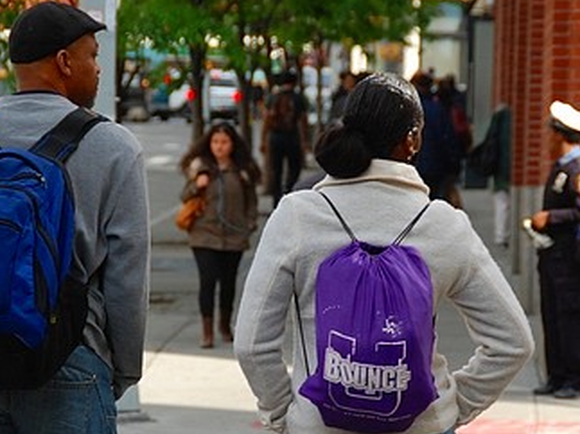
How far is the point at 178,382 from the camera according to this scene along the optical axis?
13.4 m

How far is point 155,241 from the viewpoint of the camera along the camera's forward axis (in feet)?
77.3

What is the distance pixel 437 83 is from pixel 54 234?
2527cm

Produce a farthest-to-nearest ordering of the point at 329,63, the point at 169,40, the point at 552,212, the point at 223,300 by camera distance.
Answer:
the point at 329,63
the point at 169,40
the point at 223,300
the point at 552,212

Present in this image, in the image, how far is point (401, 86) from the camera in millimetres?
4879

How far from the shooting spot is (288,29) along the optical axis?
1188 inches

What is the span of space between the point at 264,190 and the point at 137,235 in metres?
25.3

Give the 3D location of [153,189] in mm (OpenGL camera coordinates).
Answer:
(-2177, 445, -34271)

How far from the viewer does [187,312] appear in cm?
1711

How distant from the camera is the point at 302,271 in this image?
4.73 m

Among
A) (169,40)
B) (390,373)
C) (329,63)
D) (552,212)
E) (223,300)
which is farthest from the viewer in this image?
(329,63)

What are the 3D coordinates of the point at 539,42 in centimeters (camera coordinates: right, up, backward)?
(212, 149, -1837)

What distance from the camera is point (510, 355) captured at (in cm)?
486

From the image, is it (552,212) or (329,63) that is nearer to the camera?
(552,212)

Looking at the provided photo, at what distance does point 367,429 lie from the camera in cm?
467

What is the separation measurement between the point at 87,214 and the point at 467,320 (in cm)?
92

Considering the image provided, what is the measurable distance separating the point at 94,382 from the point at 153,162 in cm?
3843

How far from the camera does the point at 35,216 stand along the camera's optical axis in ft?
15.7

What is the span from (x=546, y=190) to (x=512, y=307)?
7.68m

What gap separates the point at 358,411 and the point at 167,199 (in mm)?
27082

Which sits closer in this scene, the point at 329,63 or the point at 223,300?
the point at 223,300

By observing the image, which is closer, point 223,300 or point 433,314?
point 433,314

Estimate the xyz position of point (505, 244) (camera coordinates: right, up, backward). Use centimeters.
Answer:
(235, -30, -2355)
